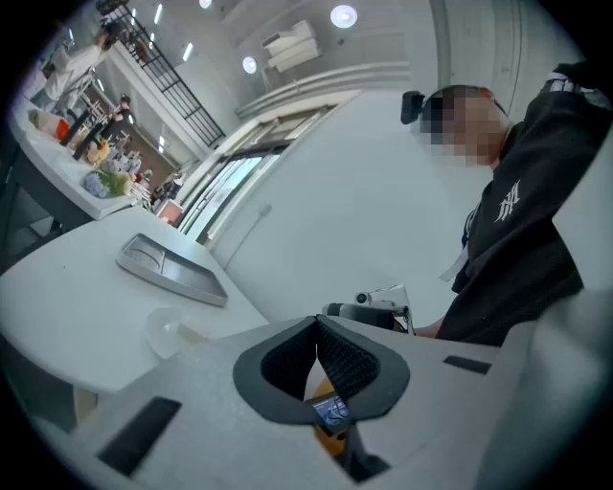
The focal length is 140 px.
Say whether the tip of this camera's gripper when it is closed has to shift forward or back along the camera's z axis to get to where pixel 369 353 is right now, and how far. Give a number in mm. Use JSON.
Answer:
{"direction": "back", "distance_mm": 54}

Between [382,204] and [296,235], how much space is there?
1.835 ft

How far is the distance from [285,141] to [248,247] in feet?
7.048

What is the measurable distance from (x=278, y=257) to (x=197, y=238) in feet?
6.256

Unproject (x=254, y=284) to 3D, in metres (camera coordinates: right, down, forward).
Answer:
(-0.341, 0.248, 0.827)

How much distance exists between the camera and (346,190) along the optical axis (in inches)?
36.65

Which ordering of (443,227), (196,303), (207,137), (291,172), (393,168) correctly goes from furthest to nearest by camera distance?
(207,137), (291,172), (393,168), (443,227), (196,303)

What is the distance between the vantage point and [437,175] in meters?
0.749

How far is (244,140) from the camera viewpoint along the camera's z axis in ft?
12.157

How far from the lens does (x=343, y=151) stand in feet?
3.779

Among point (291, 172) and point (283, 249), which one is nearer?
point (283, 249)

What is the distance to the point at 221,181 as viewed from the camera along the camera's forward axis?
2.685 m

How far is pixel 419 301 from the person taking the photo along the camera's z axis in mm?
524

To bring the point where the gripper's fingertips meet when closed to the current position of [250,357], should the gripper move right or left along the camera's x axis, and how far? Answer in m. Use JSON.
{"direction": "left", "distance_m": 0.036}

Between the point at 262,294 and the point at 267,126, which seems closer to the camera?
the point at 262,294

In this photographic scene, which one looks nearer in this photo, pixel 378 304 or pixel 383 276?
pixel 378 304

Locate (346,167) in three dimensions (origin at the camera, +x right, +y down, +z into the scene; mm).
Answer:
(280, -607, 1042)

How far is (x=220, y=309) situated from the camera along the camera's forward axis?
0.367 metres

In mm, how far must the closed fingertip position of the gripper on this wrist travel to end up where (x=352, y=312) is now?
47

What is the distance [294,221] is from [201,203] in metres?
2.858

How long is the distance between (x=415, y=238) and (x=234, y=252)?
1.170 metres

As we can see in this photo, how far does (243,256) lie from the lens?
3.155 ft

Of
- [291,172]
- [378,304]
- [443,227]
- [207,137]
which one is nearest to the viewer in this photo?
[378,304]

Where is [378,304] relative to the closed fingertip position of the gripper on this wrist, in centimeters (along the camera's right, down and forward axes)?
(10.4, 4.7, 10.5)

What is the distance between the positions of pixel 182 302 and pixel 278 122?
4986 mm

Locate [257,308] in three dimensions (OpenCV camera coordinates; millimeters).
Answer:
(-302, 367, 751)

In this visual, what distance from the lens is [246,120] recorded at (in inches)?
148.90
